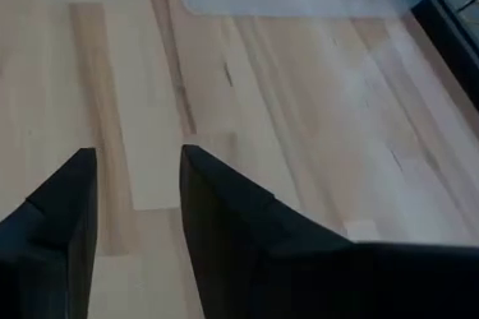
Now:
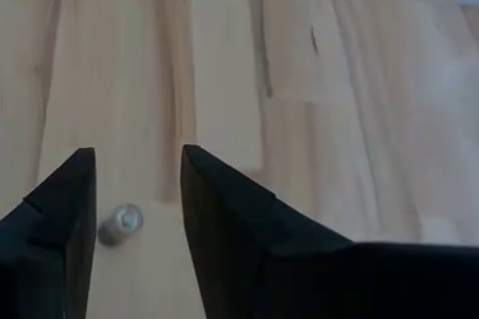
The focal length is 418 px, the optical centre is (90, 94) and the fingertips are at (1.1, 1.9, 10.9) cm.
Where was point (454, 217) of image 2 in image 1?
[376, 217]
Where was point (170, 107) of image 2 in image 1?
[102, 162]
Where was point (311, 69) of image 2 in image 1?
[227, 99]
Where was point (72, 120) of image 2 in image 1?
[8, 189]
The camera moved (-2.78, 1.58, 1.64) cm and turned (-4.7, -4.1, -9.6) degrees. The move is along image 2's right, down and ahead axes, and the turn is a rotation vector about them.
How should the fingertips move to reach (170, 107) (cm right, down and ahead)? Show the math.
Match in image 1: (102, 162)
Lens distortion: small
With the camera's turn undone = (102, 162) rotated by (4.7, 4.1, 9.6) degrees = (123, 131)
Shift in x = 123 - 170 = -47 px
Pixels from centre = 123 - 90 = 33 px
Depth = (focal length × move right - pixels from centre × move ahead) / shift = (418 × (-2.78) - 33 × 1.64) / (-47) = (-1162.04 - 54.12) / (-47) = -1216.16 / (-47) = 25.9 cm
Right of the camera = (x - centre x) × depth / focal length = (170 - 90) × 25.9 / 418 = 5.0 cm
Down from the camera = (y - centre y) × depth / focal length = (107 - 94) × 25.9 / 418 = 0.8 cm
From the fingertips = (right, down, depth) - fingertips = (5.0, 0.8, 25.9) - (1.1, 1.9, 10.9) = (3.9, -1.1, 15.0) cm
Between the fingers? no
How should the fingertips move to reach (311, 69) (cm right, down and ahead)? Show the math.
Match in image 1: (227, 99)
Lens distortion: small
With the camera's turn undone = (227, 99) rotated by (4.7, 4.1, 9.6) degrees = (261, 90)
Shift in x = 261 - 311 = -50 px
Pixels from centre = 261 - 90 = 171 px
Depth = (focal length × move right - pixels from centre × move ahead) / shift = (418 × (-2.78) - 171 × 1.64) / (-50) = (-1162.04 - 280.44) / (-50) = -1442.48 / (-50) = 28.8 cm
Right of the camera ≈ 15.4 cm
Down from the camera ≈ -1.7 cm
From the fingertips = (right, down, depth) - fingertips = (15.4, -1.7, 28.8) - (1.1, 1.9, 10.9) = (14.3, -3.6, 17.9) cm
Between the fingers? no
